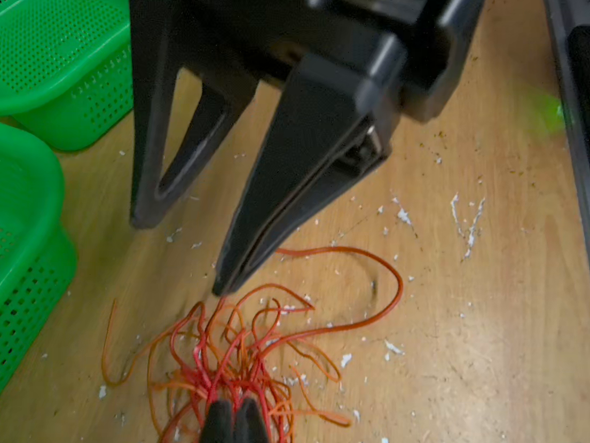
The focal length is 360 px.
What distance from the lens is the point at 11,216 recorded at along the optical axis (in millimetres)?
291

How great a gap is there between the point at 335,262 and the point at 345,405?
9.3 cm

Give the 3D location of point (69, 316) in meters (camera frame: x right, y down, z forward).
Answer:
(-0.180, 0.071, 0.262)

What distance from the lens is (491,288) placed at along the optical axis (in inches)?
11.19

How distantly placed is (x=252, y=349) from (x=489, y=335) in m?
0.158

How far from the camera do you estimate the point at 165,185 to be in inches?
5.66

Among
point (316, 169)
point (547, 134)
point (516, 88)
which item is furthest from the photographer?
point (516, 88)

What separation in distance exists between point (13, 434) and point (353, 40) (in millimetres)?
309

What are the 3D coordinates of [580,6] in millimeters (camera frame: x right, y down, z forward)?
(287, -208, 426)

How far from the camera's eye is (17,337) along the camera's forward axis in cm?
21.9

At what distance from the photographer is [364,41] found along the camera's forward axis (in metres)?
0.087

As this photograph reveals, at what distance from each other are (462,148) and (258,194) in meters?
0.287

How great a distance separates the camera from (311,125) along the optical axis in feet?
0.304

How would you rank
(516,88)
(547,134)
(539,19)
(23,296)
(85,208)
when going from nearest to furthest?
(23,296) → (85,208) → (547,134) → (516,88) → (539,19)

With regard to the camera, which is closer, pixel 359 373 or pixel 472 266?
pixel 359 373

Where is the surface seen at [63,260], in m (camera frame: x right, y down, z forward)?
(-0.175, 0.028, 0.246)

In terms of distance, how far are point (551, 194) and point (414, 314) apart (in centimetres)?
14.8

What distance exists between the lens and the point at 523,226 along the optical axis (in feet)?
1.011

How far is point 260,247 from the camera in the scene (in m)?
0.126

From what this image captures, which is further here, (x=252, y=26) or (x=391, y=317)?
(x=391, y=317)

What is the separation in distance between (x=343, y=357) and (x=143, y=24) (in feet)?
0.734

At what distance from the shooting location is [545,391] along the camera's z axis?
255 mm

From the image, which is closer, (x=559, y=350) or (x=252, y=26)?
(x=252, y=26)
